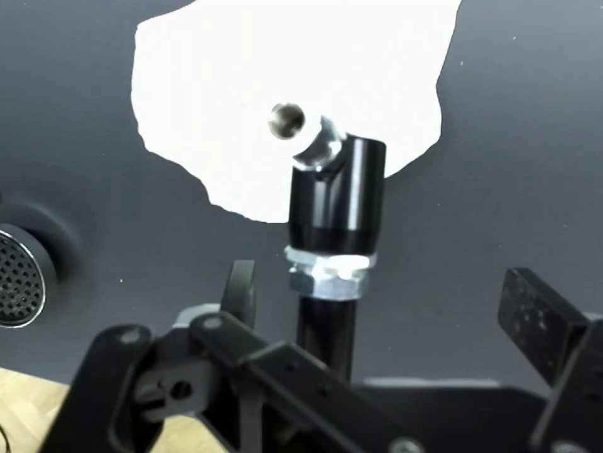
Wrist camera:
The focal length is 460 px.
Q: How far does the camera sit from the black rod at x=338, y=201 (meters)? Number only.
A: 0.141
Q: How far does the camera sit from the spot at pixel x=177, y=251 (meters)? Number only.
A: 0.384
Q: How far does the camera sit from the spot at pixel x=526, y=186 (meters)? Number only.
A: 0.327
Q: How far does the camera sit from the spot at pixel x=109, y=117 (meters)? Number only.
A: 0.357
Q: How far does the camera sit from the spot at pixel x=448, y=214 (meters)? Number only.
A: 0.341
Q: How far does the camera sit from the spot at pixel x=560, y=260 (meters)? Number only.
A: 0.340
